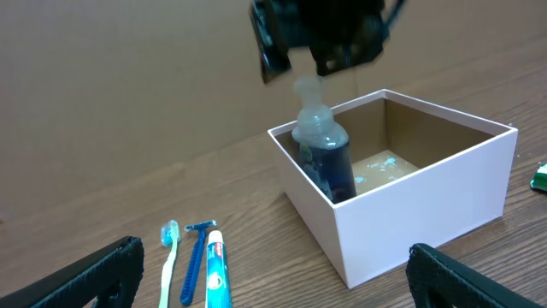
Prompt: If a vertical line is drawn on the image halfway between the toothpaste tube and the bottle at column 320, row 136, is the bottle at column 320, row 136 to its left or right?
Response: right

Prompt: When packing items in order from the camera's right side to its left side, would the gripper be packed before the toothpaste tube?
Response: yes

